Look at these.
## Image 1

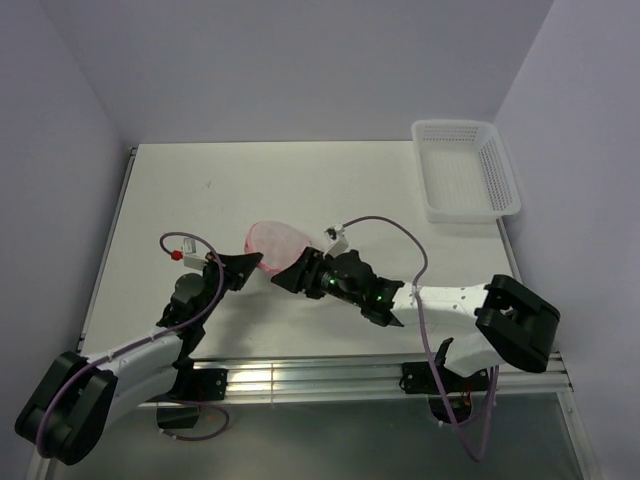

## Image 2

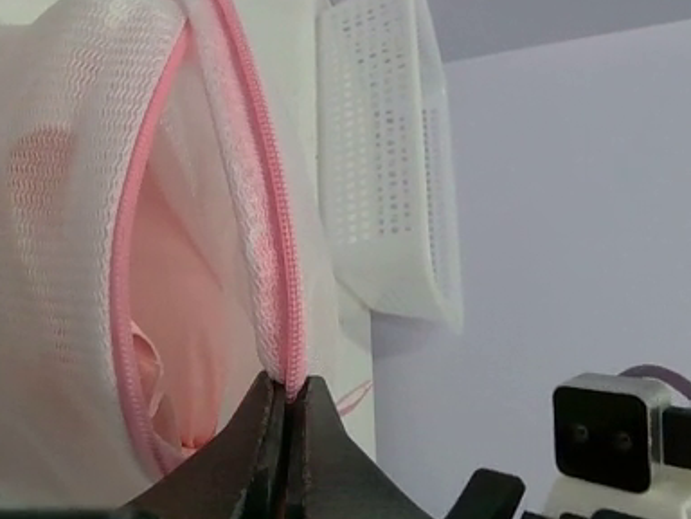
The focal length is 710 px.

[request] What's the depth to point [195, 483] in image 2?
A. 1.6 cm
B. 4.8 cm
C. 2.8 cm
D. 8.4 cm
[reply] D. 8.4 cm
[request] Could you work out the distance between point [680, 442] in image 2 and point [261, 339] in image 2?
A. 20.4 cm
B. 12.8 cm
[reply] A. 20.4 cm
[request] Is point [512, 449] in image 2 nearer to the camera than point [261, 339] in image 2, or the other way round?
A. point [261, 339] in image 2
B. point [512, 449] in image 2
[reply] A. point [261, 339] in image 2
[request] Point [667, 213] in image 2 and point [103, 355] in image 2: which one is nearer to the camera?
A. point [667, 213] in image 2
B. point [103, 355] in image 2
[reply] B. point [103, 355] in image 2
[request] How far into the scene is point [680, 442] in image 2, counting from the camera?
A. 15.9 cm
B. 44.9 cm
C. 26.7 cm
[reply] C. 26.7 cm
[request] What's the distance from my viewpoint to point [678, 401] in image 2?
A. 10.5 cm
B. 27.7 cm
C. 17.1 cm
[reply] B. 27.7 cm
